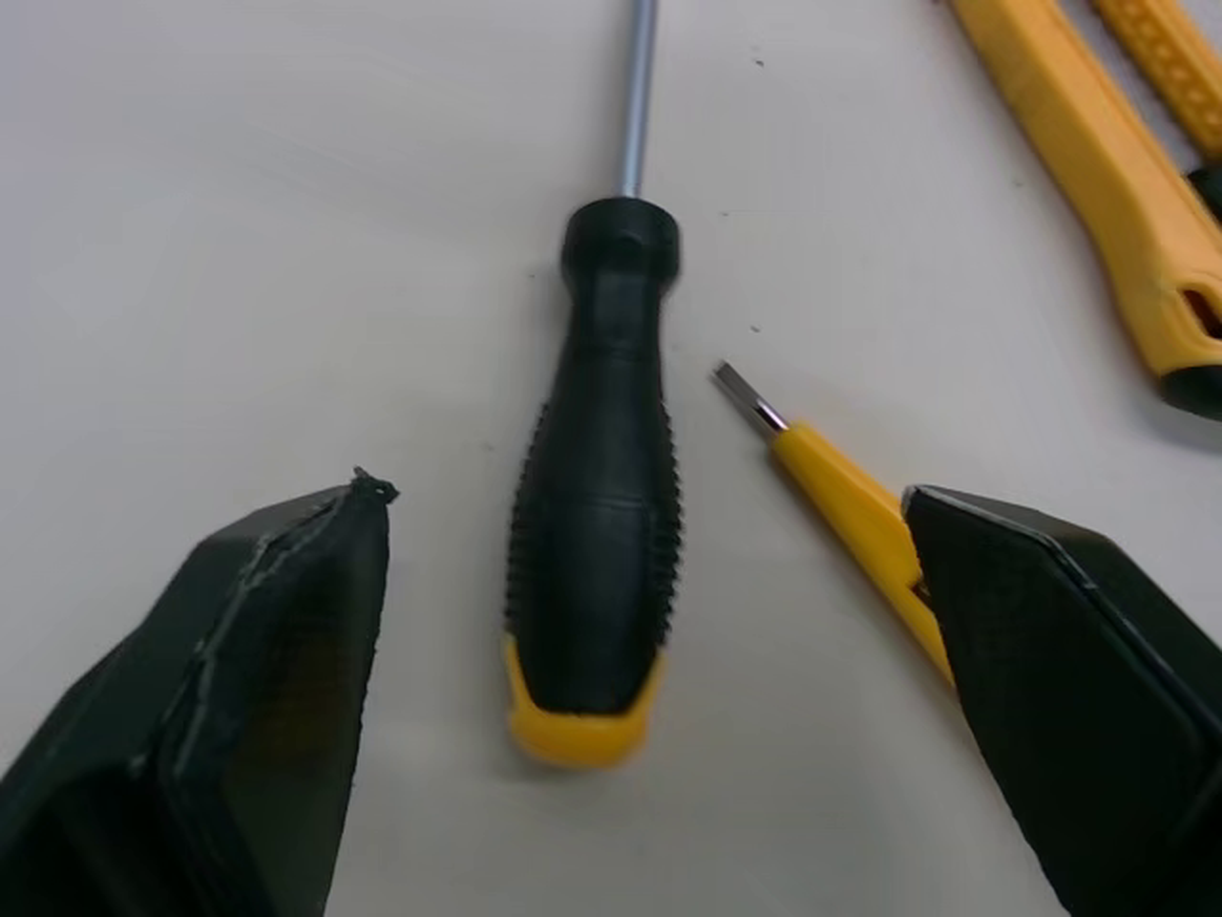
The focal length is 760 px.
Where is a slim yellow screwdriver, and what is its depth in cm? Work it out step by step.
Location: (860, 507)
Edges: (833, 526), (883, 487)
Apparent size = √((883 − 833)² + (526 − 487)²) = 63 px
True size ≈ 1.0 cm
Depth = focal length × true size ÷ apparent size = 760 × 1.0 ÷ 63 = 12.1 cm
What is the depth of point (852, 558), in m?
0.12
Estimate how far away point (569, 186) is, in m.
0.15
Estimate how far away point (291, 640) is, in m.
0.07
